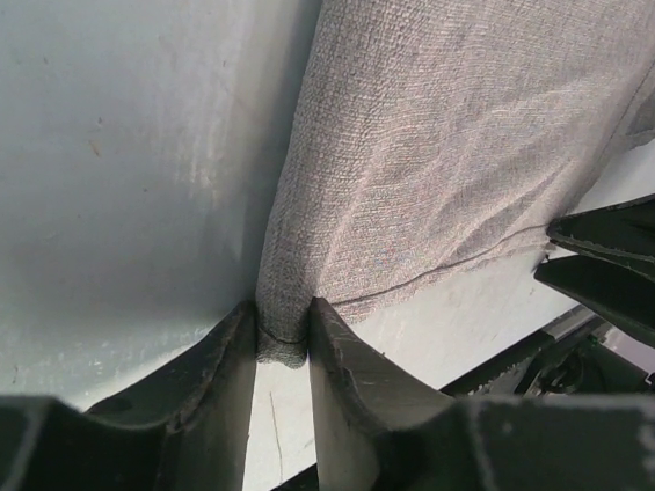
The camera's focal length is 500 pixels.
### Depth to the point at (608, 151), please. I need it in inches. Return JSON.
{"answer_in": 11.7}

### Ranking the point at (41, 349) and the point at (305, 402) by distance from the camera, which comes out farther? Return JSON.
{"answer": "point at (305, 402)"}

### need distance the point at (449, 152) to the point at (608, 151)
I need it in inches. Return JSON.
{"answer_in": 6.7}

